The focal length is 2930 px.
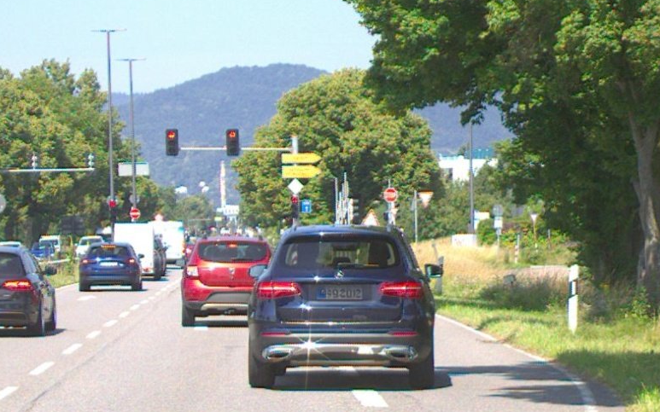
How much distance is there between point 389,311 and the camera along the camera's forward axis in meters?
27.9

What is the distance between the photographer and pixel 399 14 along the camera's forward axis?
67.0 m

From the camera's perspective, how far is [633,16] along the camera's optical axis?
41755 mm

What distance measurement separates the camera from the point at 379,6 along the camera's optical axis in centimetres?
6686

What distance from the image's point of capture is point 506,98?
5958 centimetres

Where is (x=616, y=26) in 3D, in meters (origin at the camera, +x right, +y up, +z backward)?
(4.08, 2.54, -41.94)

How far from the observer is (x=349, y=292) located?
92.4 ft

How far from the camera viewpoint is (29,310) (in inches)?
1711

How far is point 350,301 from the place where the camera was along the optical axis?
27.9m

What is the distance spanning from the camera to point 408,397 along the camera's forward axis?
91.3 ft
